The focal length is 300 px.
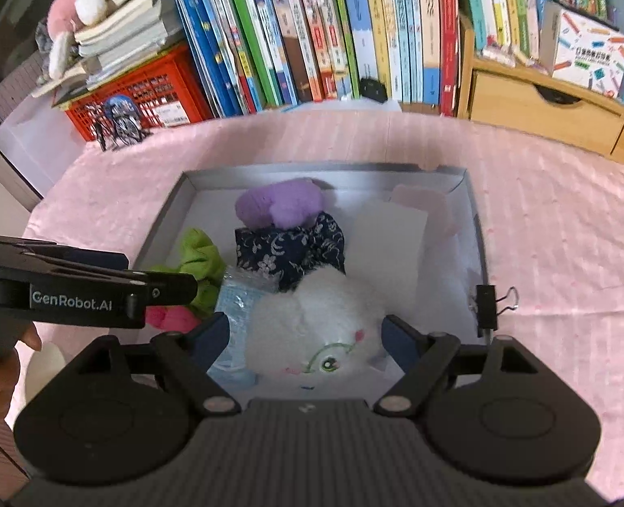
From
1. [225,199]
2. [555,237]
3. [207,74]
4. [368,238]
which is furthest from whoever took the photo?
[207,74]

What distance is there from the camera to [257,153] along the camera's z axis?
356 mm

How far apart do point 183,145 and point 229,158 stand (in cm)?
10.3

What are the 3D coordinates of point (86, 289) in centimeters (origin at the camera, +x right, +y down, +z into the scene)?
(-9.1, 1.5, 9.7)

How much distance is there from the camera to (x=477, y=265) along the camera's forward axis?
0.203 meters

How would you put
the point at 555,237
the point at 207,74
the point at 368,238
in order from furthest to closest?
the point at 207,74 > the point at 555,237 > the point at 368,238

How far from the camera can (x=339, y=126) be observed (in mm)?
357

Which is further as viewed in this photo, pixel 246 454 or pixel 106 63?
pixel 106 63

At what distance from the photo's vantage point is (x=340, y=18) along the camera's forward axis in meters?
0.293

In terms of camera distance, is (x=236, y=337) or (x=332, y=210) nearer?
(x=236, y=337)

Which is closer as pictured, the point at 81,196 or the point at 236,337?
the point at 236,337

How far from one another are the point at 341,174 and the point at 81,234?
377 millimetres

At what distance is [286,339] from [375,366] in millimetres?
63

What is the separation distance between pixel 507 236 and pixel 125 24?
20.87 inches

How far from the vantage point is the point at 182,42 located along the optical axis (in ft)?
1.037

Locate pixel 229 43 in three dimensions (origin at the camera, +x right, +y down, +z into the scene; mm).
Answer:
(-110, -280, 323)

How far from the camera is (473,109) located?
303 mm

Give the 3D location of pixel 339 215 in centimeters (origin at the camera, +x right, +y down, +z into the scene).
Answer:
(2.5, -3.4, 27.4)

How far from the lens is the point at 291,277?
0.705 feet

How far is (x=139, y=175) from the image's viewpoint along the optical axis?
38.7 cm

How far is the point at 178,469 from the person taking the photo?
37 mm

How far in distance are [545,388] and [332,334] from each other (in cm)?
13.1

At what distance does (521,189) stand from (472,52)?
0.166 m
